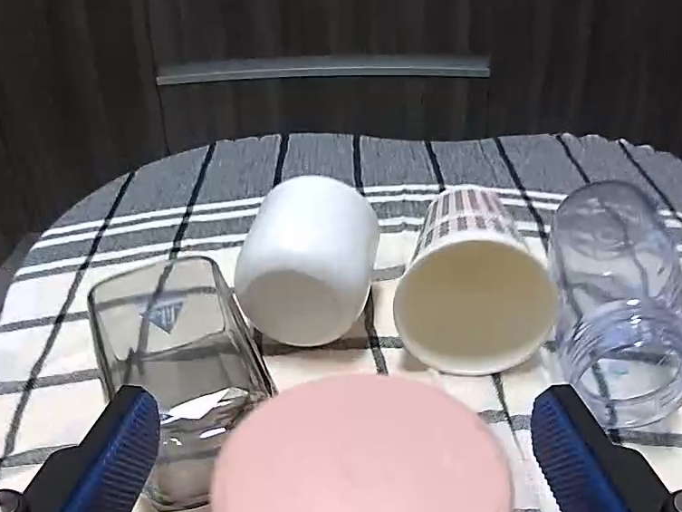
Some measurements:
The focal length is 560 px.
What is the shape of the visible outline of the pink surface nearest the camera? Rounded, roughly oval
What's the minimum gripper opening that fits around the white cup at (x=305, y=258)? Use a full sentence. The span of the white cup at (x=305, y=258) from edge to edge is 0.062 m.
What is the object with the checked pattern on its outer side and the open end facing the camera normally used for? Holding drinks
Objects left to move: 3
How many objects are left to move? There are 3 objects left to move.
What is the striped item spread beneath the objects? A cloth
